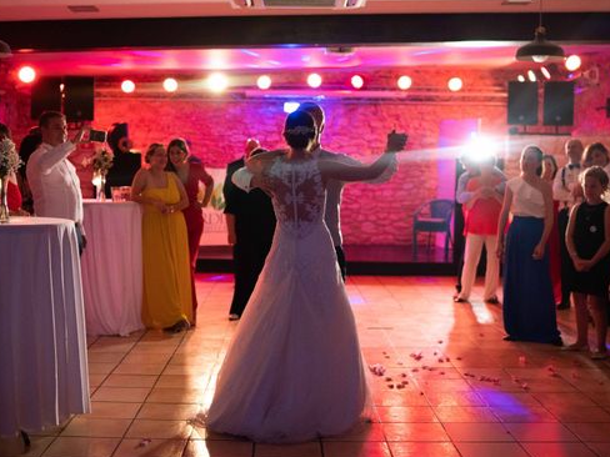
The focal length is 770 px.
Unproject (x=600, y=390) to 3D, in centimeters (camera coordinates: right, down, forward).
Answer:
(178, 98, 469)

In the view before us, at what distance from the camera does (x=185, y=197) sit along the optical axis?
6.31 m

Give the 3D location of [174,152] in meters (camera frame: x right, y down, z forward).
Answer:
(-1.15, -0.66, 6.68)

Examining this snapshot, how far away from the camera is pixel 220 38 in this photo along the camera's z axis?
24.2ft

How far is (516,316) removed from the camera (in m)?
6.06

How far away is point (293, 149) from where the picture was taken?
3843 mm

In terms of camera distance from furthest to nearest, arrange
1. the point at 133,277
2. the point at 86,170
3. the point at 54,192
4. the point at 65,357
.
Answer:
the point at 86,170, the point at 133,277, the point at 54,192, the point at 65,357

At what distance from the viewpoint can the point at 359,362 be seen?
387cm

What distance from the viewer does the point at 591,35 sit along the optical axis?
23.5ft

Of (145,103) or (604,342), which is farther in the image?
(145,103)

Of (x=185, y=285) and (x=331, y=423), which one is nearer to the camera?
(x=331, y=423)

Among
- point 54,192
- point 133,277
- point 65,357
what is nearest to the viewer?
point 65,357

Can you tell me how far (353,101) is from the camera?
12807 millimetres

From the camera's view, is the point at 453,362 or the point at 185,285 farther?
the point at 185,285

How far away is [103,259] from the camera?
604 cm

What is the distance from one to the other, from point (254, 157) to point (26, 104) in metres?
9.98

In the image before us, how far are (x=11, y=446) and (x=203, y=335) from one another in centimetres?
271

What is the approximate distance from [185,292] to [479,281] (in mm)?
4603

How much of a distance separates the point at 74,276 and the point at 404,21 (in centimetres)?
473

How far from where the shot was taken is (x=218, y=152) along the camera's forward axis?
12.9m

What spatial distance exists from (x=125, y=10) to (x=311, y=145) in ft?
12.6

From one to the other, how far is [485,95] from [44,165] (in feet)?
29.1

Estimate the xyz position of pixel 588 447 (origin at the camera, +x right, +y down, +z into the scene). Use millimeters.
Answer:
(1342, 1040, 3683)
